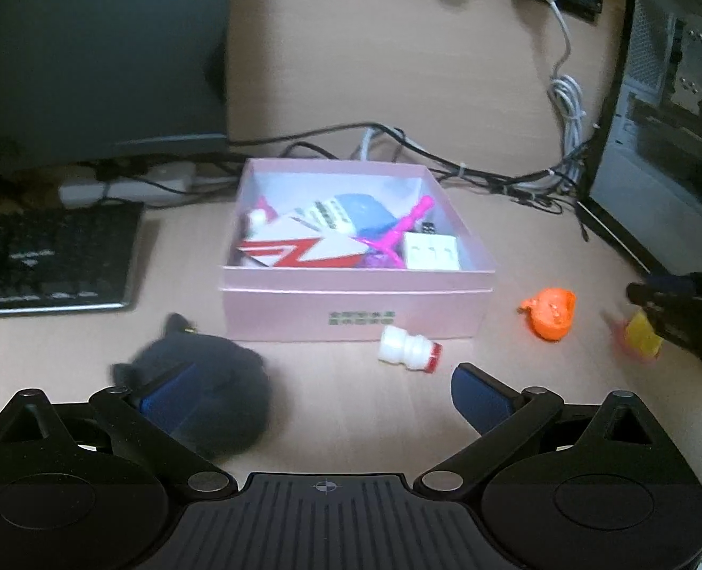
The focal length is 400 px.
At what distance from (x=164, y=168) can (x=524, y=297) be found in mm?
444

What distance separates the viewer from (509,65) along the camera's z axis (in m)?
0.465

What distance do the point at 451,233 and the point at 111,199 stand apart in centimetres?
39.6

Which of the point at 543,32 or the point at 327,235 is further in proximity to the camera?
the point at 543,32

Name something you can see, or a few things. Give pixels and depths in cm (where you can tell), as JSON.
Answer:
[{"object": "computer case", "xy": [686, 130]}, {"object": "red cap", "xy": [435, 358], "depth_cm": 27.9}, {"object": "pink box", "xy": [356, 306], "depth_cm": 28.0}, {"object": "orange toy", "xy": [550, 312], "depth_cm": 31.7}, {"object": "monitor", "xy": [58, 34], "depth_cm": 25.0}, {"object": "keyboard", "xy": [15, 258], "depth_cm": 28.4}]

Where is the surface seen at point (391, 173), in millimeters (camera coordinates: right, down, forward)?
(45, -122, 424)

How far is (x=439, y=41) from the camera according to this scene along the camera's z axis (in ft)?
1.439

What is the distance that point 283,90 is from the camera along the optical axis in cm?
45.4

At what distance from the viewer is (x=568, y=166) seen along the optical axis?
546 mm

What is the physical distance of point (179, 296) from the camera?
0.324 metres

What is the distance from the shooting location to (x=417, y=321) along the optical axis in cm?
29.8

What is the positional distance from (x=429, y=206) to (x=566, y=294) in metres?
0.155

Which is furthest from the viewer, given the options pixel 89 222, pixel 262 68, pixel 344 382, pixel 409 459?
pixel 262 68

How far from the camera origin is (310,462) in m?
0.224

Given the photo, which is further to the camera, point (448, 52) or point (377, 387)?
point (448, 52)

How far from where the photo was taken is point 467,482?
0.206 feet

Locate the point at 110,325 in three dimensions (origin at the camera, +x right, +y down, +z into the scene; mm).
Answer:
(-197, 35, 285)

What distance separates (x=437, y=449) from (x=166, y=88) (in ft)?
1.249
